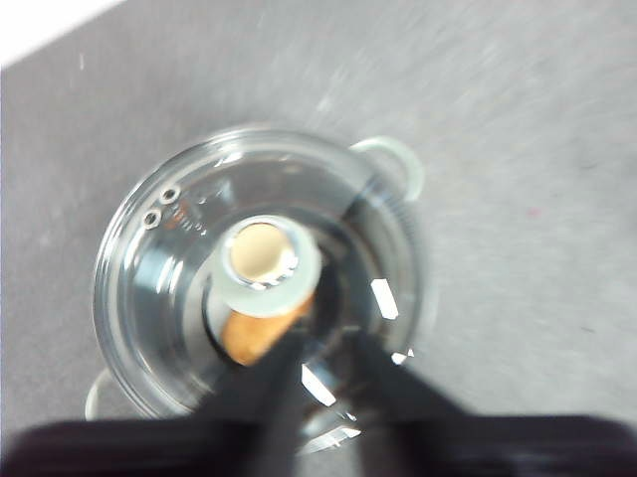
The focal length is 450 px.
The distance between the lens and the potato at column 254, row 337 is 35 cm.
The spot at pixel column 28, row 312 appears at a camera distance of 46 cm.
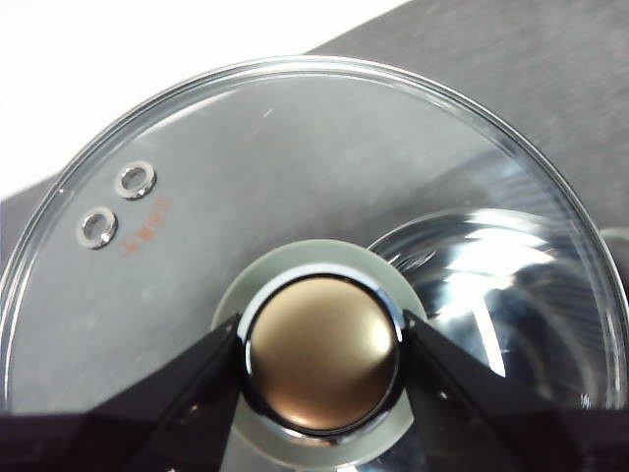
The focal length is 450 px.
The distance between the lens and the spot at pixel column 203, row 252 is 18 cm.
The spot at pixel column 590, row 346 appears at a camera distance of 16 cm.
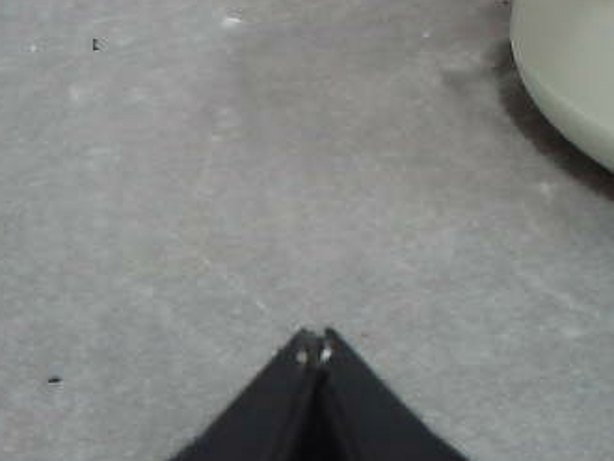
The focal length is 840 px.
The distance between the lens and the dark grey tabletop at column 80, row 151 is 38 cm.
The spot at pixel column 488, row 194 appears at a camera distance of 34 cm.
